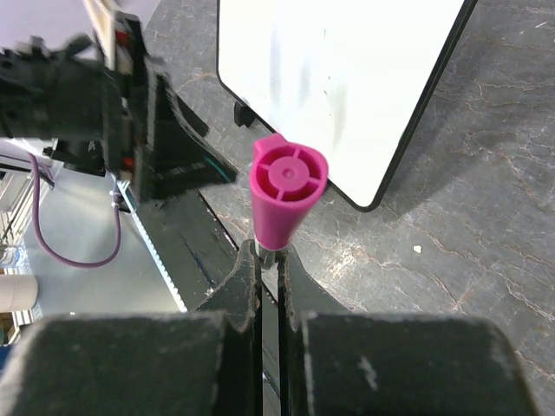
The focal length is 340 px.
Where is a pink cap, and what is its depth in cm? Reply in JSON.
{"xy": [288, 179], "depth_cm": 7.2}
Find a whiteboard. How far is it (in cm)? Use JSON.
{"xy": [340, 75], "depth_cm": 28.1}
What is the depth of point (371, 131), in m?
0.27
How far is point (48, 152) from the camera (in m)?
0.42
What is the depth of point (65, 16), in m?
0.63
